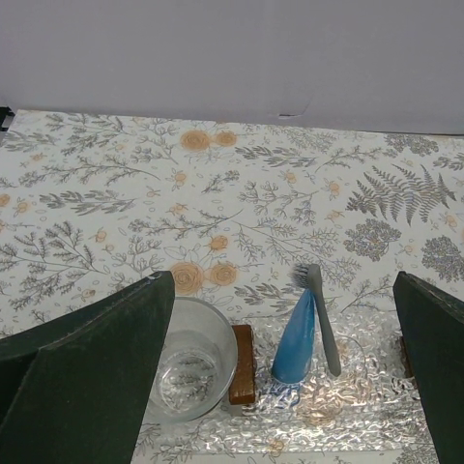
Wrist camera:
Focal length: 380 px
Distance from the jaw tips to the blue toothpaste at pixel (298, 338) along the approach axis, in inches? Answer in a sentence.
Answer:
The remaining forward travel before the fingers are even with the blue toothpaste at pixel (298, 338) is 0.9 in.
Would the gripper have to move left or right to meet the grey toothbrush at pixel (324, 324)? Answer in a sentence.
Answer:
To line up with the grey toothbrush at pixel (324, 324), the gripper must shift right.
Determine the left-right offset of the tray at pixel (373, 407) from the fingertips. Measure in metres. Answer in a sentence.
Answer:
With respect to the gripper tips, the lateral displacement of the tray at pixel (373, 407) is 0.081 m to the right.
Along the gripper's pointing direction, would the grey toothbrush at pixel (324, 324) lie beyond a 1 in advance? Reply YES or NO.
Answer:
YES
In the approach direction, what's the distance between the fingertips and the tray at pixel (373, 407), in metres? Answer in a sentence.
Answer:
Looking down the gripper's axis, the fingertips are behind the tray at pixel (373, 407) by 0.021 m.
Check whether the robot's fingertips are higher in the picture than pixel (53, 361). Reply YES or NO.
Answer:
YES.
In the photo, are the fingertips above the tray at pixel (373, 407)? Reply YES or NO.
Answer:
YES.
